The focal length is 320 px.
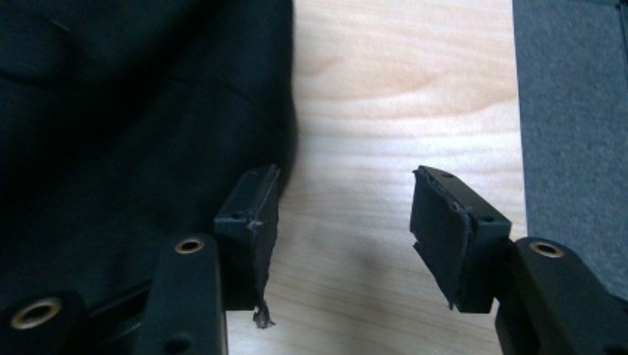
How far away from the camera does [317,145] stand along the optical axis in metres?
0.161

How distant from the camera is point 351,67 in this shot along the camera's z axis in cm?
17.4

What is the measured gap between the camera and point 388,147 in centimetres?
15.9

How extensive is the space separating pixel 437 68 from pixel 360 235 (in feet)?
0.325

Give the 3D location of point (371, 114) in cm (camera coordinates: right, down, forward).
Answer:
(2.9, -3.2, 16.5)

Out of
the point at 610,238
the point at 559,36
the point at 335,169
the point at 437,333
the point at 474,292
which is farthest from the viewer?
the point at 559,36

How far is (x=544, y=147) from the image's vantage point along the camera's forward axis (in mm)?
806

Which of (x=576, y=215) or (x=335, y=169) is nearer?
(x=335, y=169)

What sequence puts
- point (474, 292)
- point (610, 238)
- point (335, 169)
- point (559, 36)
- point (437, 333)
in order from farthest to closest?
point (559, 36)
point (610, 238)
point (335, 169)
point (437, 333)
point (474, 292)

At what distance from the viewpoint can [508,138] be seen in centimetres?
15.4

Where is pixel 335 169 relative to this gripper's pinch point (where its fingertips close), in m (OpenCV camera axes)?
(0.002, -0.010, 0.044)

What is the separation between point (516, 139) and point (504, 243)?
0.346 ft

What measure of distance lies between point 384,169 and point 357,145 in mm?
18

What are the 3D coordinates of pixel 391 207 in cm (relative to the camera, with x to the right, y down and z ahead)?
(3.6, 1.4, 14.9)

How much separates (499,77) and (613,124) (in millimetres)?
951

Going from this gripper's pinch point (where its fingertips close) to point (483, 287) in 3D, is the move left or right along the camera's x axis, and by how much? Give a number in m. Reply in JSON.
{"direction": "right", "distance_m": 0.030}

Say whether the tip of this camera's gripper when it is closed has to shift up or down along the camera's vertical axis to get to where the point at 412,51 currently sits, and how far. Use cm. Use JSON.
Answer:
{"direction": "up", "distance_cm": 7.6}

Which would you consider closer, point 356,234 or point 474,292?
point 474,292

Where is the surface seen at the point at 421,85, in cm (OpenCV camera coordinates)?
(5.7, -4.8, 16.8)

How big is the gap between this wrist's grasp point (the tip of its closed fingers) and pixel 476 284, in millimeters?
52

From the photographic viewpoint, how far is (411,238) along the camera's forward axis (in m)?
0.145

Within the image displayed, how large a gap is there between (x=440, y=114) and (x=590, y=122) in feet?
3.096

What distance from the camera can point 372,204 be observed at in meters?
0.149

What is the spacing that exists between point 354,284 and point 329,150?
0.211 ft

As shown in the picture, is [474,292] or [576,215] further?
[576,215]

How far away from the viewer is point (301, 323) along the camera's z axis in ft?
0.440

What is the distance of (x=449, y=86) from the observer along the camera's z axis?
16.7 centimetres
